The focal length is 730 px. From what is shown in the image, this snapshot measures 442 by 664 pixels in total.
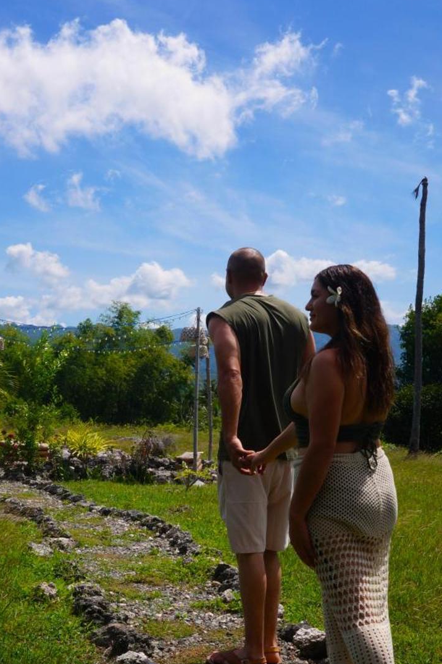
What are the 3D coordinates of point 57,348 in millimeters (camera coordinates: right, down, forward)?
(-9203, 975, 40674)

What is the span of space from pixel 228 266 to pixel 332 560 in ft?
5.97

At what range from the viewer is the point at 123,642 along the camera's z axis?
4283 mm

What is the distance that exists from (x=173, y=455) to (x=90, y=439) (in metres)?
2.56

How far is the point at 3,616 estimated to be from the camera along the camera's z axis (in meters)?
4.58

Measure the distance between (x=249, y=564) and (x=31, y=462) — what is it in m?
11.1

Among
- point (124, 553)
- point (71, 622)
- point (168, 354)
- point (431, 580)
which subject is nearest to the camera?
point (71, 622)

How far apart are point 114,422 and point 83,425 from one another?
23.0 metres

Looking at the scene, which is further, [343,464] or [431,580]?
[431,580]

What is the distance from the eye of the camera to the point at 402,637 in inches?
187

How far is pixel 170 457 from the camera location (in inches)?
636

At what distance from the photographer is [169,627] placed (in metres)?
4.86

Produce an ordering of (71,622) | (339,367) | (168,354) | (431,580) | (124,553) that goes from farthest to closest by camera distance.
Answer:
(168,354), (124,553), (431,580), (71,622), (339,367)

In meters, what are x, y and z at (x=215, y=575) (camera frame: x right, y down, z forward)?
(-0.05, 2.07, 6.19)

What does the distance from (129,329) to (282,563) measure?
166ft

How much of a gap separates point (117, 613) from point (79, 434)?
10.5 meters

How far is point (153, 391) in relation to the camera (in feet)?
134

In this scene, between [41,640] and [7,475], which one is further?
[7,475]

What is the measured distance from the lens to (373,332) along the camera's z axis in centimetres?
283

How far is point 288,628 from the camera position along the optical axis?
4671 millimetres

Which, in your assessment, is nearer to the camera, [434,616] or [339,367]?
[339,367]

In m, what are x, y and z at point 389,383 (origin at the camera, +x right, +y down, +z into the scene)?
(0.64, 0.20, 2.90)

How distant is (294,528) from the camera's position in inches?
112
